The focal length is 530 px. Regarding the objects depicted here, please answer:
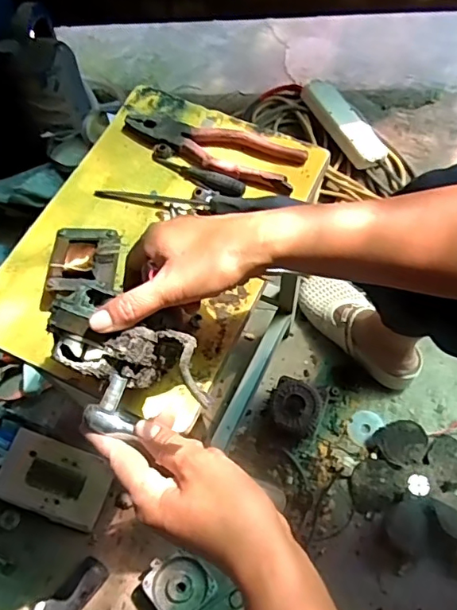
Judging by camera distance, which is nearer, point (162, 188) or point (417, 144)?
point (162, 188)

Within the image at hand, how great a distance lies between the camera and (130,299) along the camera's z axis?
0.36m

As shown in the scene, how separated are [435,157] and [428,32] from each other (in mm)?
392

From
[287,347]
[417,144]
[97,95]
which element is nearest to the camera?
[287,347]

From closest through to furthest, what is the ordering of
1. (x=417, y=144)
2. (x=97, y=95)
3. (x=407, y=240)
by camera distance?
(x=407, y=240), (x=417, y=144), (x=97, y=95)

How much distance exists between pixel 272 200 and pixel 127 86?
0.93 metres

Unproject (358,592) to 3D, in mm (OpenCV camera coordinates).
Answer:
(187, 414, 740)

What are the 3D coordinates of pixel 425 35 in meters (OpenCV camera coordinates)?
(0.475, -0.647, 1.273)

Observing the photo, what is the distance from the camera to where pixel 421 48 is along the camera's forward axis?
127.2cm

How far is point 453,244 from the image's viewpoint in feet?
1.18

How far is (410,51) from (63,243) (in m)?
1.12

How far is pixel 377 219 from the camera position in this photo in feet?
1.18

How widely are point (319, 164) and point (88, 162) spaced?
240mm

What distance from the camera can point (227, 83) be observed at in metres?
1.27

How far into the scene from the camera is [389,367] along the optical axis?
0.83 m

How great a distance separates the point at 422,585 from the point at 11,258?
27.92 inches

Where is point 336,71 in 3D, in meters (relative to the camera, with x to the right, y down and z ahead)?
(0.255, -0.548, 1.248)

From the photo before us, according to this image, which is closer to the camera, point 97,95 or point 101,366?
point 101,366

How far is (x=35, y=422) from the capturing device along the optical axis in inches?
34.01

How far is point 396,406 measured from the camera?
865 mm

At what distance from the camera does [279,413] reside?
0.81 m

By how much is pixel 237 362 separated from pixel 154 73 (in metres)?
0.78

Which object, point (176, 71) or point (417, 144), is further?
point (176, 71)
